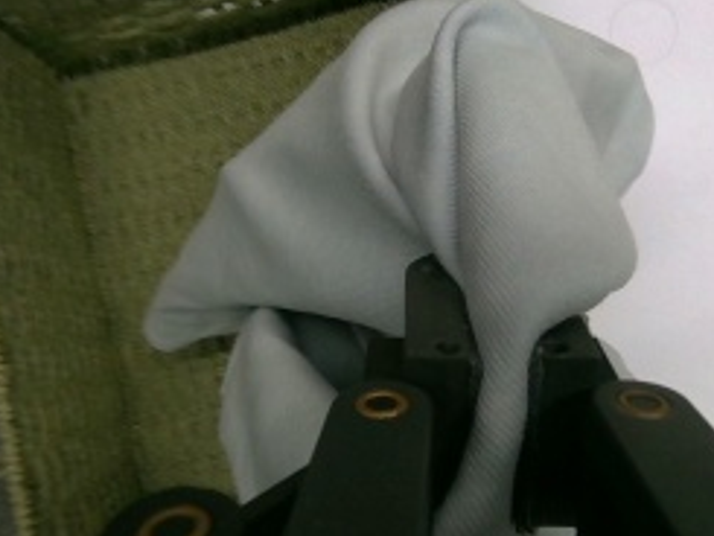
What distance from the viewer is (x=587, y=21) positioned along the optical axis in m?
0.389

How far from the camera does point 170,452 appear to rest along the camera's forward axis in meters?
0.390

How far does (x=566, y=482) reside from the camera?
0.083 m

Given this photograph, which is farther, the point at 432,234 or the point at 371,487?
the point at 432,234

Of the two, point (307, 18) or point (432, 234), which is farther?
point (307, 18)

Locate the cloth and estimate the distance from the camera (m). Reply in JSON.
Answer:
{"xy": [479, 211], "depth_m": 0.093}

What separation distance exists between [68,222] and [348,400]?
0.346 meters

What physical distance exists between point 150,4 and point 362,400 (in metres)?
0.350

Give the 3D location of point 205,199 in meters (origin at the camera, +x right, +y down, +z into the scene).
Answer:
(-0.092, -0.042, 0.396)

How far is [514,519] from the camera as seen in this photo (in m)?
0.087

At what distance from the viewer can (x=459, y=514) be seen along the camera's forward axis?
0.279 ft

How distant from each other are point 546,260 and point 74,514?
299 mm

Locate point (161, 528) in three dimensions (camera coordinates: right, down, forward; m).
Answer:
(-0.018, 0.024, 0.060)

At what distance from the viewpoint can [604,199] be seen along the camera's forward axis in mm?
99

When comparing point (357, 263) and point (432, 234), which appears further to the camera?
point (357, 263)

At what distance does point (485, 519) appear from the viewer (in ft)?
0.278

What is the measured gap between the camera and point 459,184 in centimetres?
9.7

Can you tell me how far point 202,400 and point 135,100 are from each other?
0.622ft
